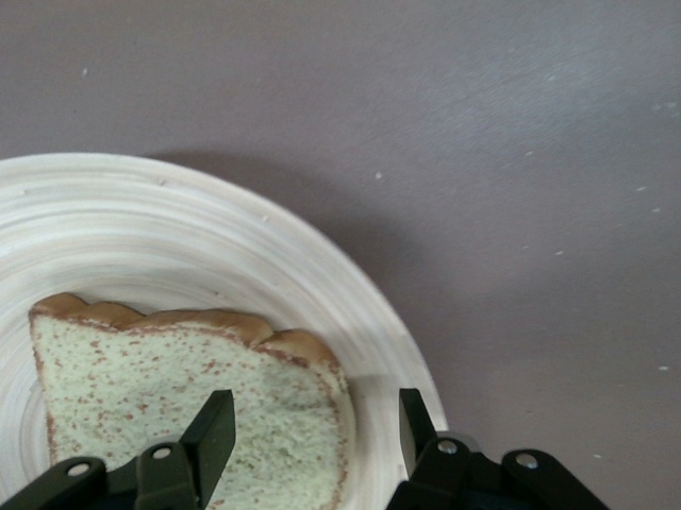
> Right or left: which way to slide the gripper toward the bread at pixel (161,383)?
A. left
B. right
A.
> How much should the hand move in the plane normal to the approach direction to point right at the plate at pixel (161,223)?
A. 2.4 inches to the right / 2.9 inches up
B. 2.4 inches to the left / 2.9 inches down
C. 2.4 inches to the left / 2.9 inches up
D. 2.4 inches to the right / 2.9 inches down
C.
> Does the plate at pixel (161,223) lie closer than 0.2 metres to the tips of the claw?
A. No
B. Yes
B.
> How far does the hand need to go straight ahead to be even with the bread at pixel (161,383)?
0.8 inches.
